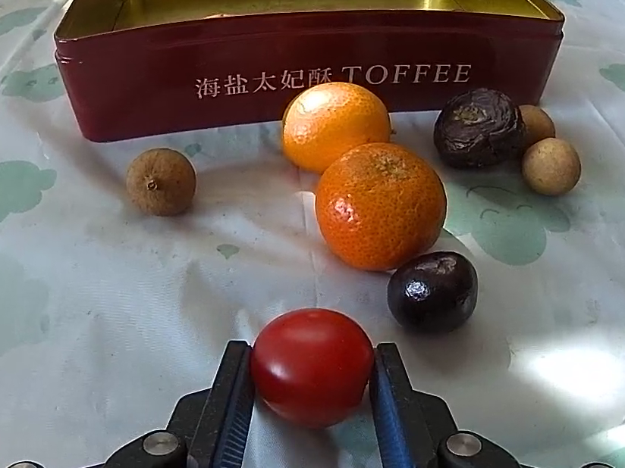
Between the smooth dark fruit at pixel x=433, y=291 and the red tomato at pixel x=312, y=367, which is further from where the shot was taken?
smooth dark fruit
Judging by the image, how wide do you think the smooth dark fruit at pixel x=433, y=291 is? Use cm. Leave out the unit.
2.7
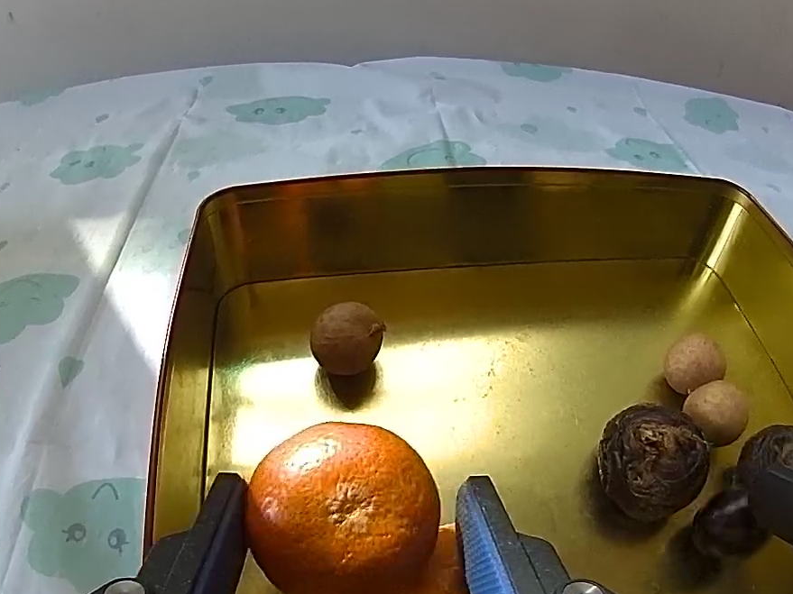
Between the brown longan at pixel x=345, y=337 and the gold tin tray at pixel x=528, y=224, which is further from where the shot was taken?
gold tin tray
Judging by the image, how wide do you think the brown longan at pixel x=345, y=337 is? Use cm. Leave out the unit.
2.5
